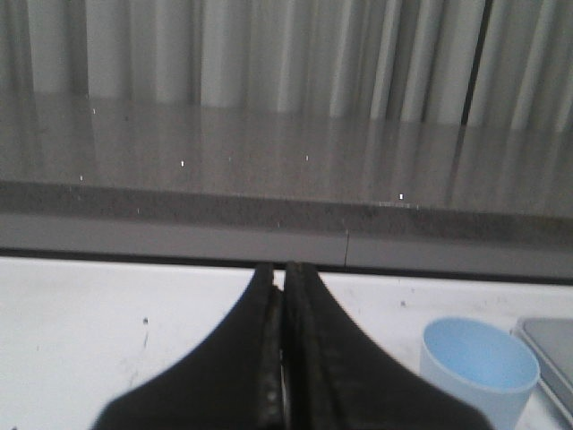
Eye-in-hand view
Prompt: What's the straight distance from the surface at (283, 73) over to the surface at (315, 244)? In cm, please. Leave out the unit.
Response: 66.5

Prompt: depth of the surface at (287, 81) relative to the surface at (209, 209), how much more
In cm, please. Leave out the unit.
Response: 58.3

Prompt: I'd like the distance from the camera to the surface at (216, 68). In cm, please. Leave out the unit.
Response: 110.2

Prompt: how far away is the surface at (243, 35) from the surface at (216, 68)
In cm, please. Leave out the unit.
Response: 10.7

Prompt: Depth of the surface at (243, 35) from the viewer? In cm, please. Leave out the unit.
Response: 110.3

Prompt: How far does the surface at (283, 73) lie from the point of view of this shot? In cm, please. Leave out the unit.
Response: 110.5

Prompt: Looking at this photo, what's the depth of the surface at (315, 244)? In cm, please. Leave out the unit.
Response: 55.2

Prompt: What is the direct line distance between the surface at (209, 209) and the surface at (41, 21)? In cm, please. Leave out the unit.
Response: 85.1

